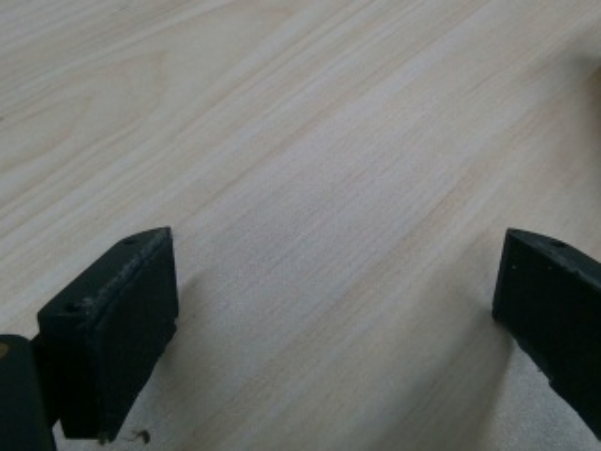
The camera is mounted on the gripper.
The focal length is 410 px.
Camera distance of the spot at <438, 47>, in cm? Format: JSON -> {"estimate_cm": 15.0}
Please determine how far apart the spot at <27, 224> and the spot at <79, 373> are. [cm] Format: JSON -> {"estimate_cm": 7.4}
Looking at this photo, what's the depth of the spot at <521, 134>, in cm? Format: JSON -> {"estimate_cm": 13.1}
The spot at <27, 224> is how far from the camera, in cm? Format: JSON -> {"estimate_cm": 11.5}
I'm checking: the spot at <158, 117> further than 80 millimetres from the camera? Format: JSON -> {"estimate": true}
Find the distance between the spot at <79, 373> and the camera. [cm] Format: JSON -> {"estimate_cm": 6.1}
